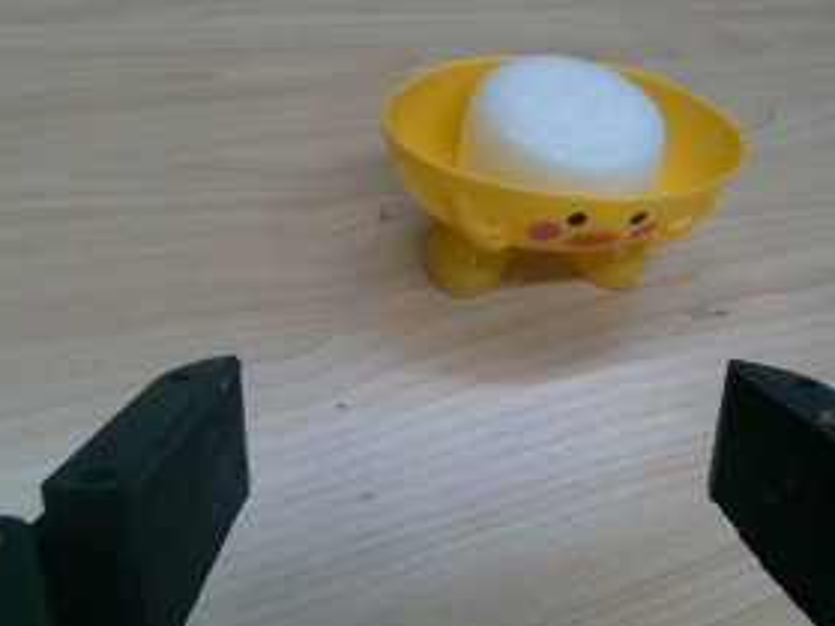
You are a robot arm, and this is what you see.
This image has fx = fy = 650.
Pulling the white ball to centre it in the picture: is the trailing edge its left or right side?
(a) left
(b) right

(b)

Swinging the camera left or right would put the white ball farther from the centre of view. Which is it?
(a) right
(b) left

(b)

